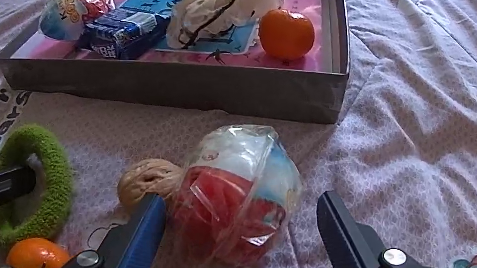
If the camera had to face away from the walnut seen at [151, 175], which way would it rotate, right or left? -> Right.
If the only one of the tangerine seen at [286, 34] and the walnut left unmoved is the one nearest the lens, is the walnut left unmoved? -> Yes.
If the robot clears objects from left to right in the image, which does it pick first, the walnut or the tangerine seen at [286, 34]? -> The walnut.
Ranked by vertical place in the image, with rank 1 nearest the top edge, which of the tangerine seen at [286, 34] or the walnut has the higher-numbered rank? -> The walnut.
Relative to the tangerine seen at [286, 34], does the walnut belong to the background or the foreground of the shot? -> The foreground.
